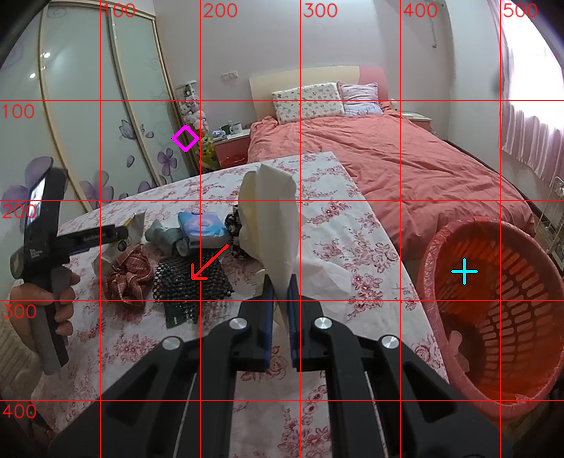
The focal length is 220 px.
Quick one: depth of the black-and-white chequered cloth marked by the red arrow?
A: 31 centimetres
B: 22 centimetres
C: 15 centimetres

B: 22 centimetres

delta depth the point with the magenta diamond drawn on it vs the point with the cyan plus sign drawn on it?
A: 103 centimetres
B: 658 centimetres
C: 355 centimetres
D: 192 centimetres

D: 192 centimetres

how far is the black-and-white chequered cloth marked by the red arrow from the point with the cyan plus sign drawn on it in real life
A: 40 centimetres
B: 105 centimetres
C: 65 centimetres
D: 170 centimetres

A: 40 centimetres

